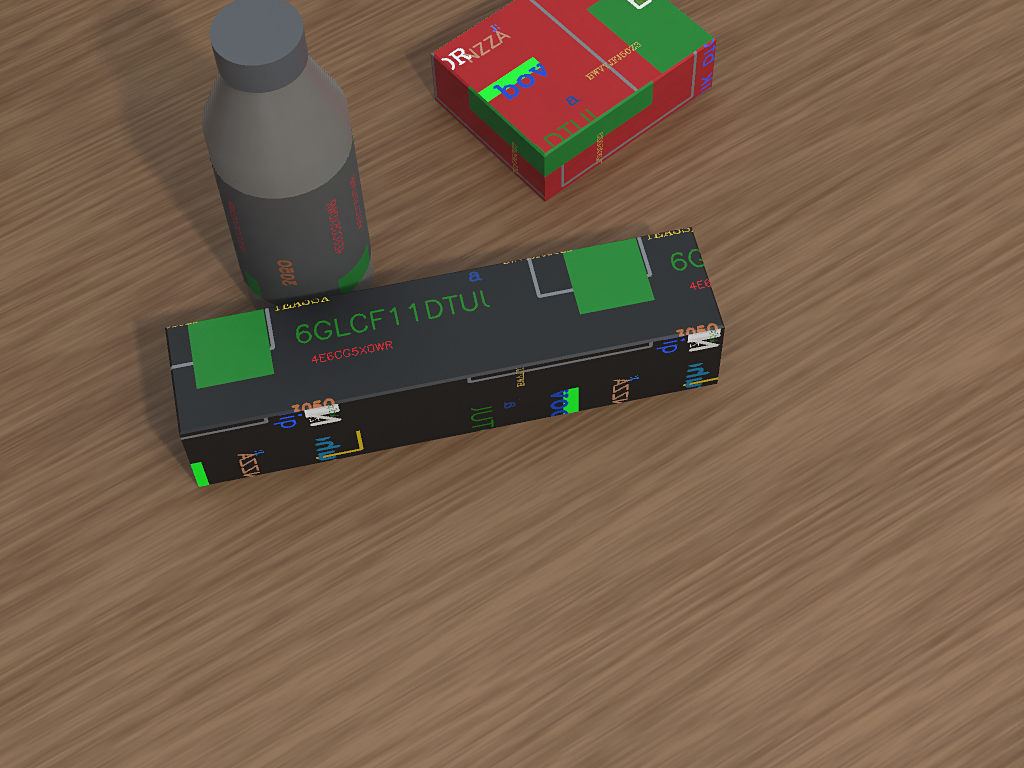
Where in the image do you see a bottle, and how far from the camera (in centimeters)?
(284, 159), 59.2 centimeters

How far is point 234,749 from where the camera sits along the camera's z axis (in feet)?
1.938

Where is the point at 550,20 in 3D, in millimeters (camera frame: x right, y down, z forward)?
(15, -145, 715)

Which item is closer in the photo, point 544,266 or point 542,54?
point 544,266

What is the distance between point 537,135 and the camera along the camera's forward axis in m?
0.685

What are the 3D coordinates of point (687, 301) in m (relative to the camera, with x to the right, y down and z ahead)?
(0.062, -0.029, 0.631)

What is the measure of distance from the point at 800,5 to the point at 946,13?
2.39 inches

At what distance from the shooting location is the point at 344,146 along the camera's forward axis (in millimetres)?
608

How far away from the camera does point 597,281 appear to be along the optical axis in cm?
63.7

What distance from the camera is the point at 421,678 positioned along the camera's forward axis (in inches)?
23.70

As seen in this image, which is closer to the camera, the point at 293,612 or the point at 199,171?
the point at 293,612

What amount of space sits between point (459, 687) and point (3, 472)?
0.613 feet

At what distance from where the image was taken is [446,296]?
0.635 meters

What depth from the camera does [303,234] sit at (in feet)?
2.051

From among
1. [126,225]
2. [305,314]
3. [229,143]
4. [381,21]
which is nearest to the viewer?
[229,143]

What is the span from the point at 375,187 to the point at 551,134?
7.6 centimetres

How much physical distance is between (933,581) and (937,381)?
0.267ft

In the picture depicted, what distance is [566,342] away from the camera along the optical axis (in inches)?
24.55
